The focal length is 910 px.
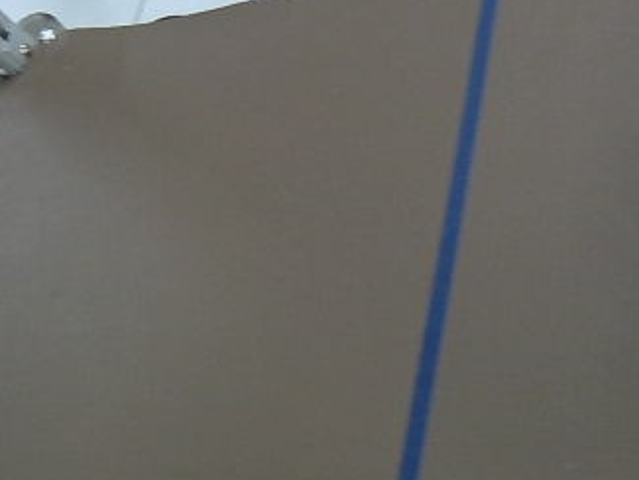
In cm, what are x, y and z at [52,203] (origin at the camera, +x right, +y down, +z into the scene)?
(-17.9, -2.4, 60.8)

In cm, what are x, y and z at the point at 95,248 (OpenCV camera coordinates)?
(-14.1, 0.6, 57.0)

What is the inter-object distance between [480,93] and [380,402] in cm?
17.9

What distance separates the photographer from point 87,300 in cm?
55.1

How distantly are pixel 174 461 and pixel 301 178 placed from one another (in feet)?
0.569

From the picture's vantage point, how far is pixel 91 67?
0.660 metres

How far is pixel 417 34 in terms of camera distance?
538 mm

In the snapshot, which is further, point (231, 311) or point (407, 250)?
point (231, 311)

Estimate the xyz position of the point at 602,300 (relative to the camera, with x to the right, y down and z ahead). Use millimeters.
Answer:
(128, 27, 412)

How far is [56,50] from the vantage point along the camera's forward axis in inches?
27.12

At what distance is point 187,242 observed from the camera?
0.539m

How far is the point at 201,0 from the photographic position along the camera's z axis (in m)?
0.802

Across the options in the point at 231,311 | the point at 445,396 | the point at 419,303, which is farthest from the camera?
the point at 231,311

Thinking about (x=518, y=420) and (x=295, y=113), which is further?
(x=295, y=113)

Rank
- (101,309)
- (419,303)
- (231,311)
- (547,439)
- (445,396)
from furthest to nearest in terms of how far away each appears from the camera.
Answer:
(101,309) → (231,311) → (419,303) → (445,396) → (547,439)

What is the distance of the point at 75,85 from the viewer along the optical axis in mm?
658

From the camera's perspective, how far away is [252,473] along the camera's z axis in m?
0.446

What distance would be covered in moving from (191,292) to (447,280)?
0.501ft

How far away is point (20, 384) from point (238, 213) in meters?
0.168

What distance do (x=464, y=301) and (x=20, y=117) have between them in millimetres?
388

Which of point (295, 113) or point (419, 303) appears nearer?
point (419, 303)

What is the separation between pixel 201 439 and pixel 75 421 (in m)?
0.088

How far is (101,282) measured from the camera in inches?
21.79
